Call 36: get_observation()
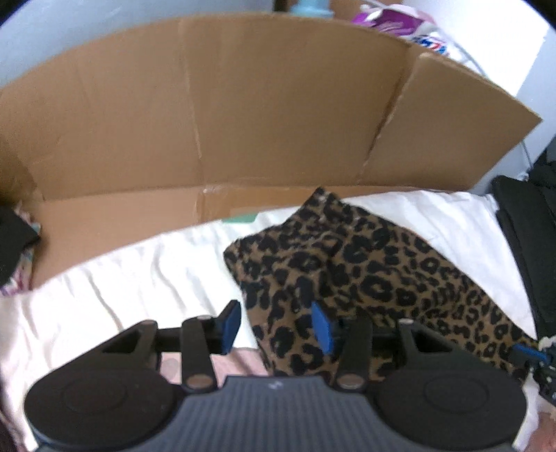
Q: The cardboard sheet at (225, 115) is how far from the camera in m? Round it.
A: 0.24 m
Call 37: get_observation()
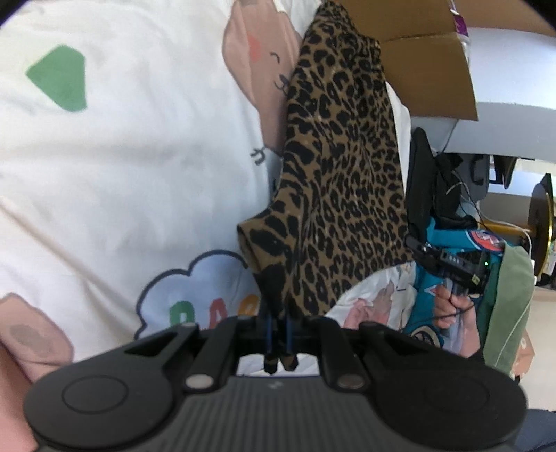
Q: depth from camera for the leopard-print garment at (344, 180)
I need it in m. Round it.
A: 0.26 m
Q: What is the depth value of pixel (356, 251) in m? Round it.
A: 0.29 m
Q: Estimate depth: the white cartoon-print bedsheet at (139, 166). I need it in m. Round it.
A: 0.12 m
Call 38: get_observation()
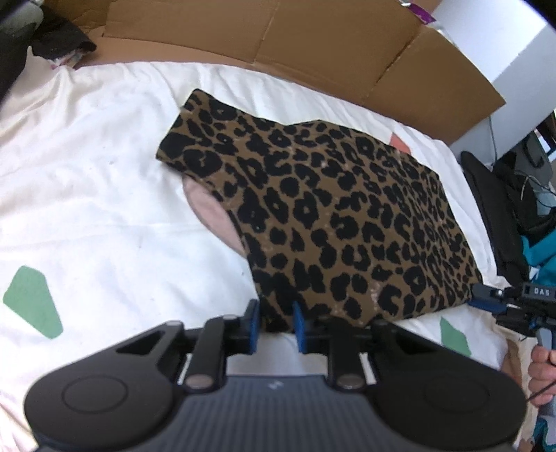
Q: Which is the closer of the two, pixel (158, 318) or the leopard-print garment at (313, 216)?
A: pixel (158, 318)
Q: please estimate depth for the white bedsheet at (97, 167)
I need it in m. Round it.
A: 0.16 m
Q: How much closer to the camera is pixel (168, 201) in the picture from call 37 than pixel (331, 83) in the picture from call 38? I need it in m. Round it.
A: 0.21 m
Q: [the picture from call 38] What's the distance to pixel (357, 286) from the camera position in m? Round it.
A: 0.20 m
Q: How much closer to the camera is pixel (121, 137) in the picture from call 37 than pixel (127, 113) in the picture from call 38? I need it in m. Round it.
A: 0.07 m
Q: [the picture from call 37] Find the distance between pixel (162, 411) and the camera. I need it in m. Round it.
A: 0.04 m
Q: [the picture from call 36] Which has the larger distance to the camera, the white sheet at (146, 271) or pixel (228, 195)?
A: pixel (228, 195)
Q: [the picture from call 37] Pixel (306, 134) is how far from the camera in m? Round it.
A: 0.19 m
